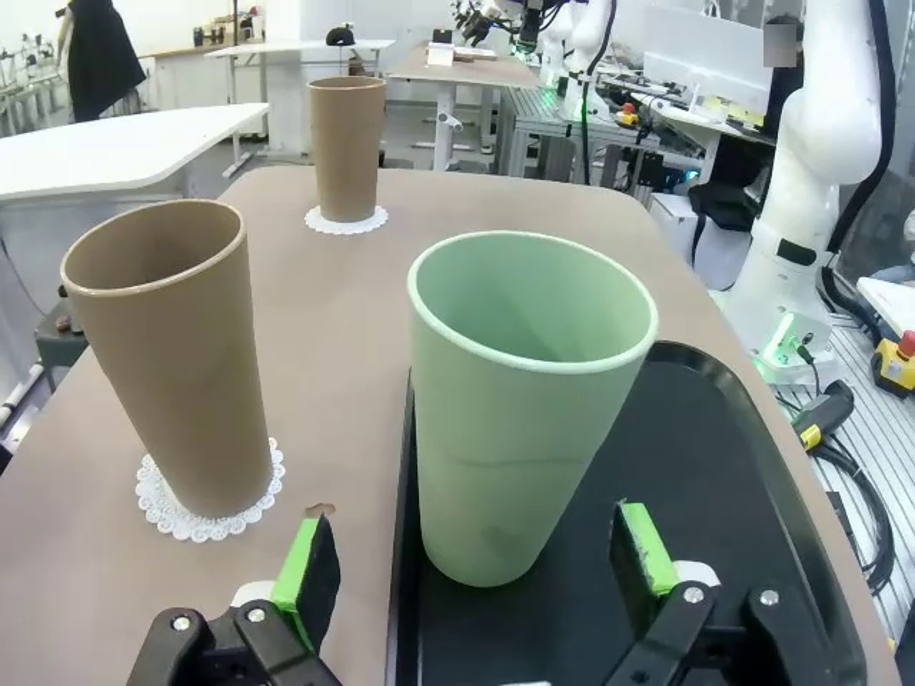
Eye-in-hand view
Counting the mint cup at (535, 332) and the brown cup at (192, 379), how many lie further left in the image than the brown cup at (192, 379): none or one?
none
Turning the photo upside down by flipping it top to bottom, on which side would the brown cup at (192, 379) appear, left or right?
left
